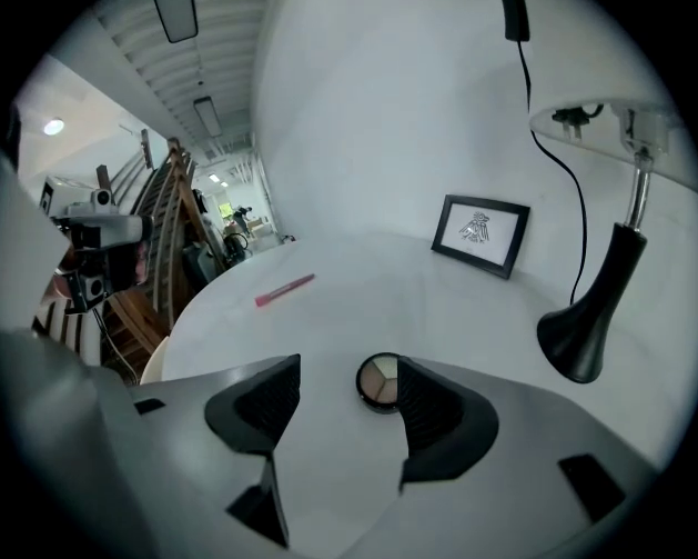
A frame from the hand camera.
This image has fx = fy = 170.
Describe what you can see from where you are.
Your gripper is open over a white table holding a pink stick, a round compact with sections, a framed drawing and a lamp with a black base. The table stands against a white wall. On the left, the room stretches back past wooden structures and equipment, under a white ceiling with lights.
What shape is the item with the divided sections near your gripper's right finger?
It is round.
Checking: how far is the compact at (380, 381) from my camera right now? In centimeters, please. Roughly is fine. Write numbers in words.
Twelve centimetres
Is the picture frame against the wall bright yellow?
No, the picture frame is black.
